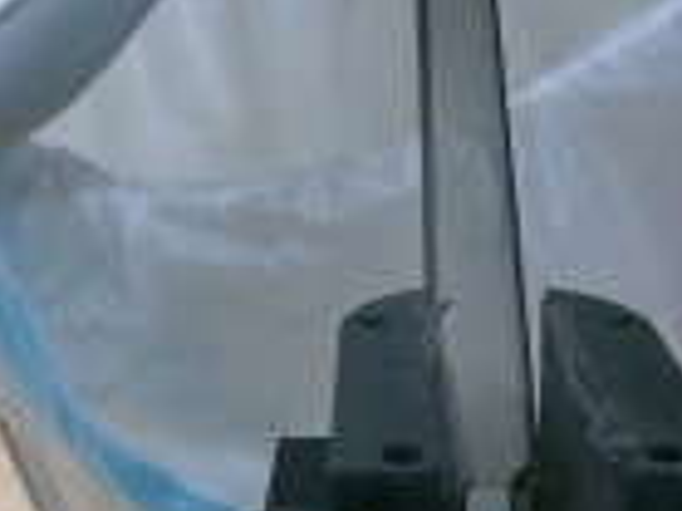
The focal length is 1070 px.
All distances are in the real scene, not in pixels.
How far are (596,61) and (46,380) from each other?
11.8cm

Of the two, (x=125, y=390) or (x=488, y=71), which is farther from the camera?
(x=125, y=390)

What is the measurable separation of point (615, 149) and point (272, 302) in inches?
3.06

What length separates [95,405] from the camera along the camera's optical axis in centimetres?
18.5

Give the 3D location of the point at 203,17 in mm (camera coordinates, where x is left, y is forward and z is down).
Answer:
(44, 355, -77)

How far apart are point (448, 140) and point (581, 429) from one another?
5.7 centimetres

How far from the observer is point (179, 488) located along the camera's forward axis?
0.192 meters

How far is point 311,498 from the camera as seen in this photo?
0.084 m

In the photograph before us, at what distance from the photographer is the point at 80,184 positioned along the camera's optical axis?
0.173 meters

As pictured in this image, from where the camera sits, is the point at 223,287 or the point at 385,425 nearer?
the point at 385,425

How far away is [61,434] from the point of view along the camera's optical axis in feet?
0.613

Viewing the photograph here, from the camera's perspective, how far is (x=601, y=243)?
0.696 ft

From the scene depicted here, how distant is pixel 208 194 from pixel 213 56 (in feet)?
0.662

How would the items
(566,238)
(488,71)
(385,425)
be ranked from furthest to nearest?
(566,238), (488,71), (385,425)

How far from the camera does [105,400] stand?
184 millimetres

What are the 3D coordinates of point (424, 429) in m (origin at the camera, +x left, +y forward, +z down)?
(-0.007, 0.082, 0.013)

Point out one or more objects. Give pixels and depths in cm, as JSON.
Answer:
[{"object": "grey strip", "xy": [473, 208], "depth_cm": 12.5}]

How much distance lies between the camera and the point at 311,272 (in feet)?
0.575
